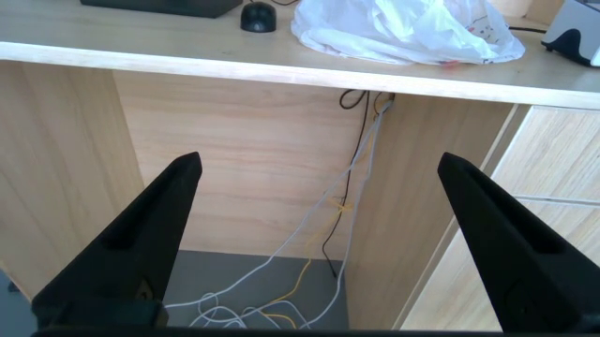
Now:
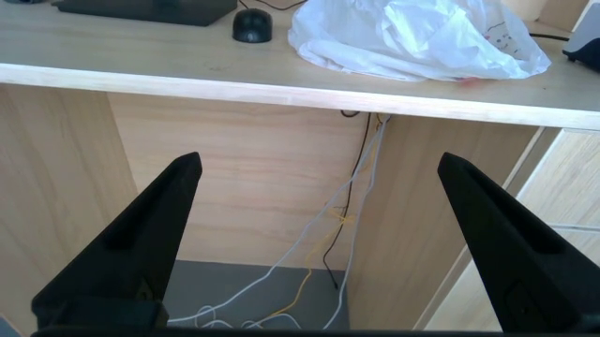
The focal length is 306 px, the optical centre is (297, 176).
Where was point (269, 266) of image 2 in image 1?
[268, 255]
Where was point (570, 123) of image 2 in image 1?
[539, 100]
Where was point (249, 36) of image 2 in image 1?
[256, 26]
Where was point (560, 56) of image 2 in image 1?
[539, 47]
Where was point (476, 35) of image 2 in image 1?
[452, 20]
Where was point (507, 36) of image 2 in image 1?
[489, 28]
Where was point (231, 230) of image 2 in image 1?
[233, 220]
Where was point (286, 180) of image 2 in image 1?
[287, 170]
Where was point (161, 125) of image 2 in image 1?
[168, 117]
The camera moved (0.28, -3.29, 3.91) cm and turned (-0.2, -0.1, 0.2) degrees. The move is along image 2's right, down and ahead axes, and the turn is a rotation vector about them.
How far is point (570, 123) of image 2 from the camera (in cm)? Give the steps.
In image 1: (539, 100)
Lens distortion: small
Corrected for the turn = (539, 100) rotated by (0.2, 0.1, -0.2) degrees = (540, 98)
Disparity in x = 540 - 570 = -30 px
Pixels from centre = 540 - 297 = 243 px
Depth = (focal length * move right - pixels from centre * move ahead) / disparity = (306 * 0.28 - 243 * 3.91) / (-30) = (85.68 - 950.13) / (-30) = -864.45 / (-30) = 28.8 cm
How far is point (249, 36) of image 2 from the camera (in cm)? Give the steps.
In image 1: (256, 26)
Lens distortion: small
Corrected for the turn = (256, 26) rotated by (0.2, 0.1, -0.2) degrees = (256, 25)
Disparity in y = 25 - 36 = -11 px
Pixels from centre = 25 - 176 = -151 px
Depth = (focal length * move down - pixels from centre * move ahead) / disparity = (306 * (-3.29) - (-151) * 3.91) / (-11) = (-1006.74 - (-590.41)) / (-11) = -416.33 / (-11) = 37.8 cm
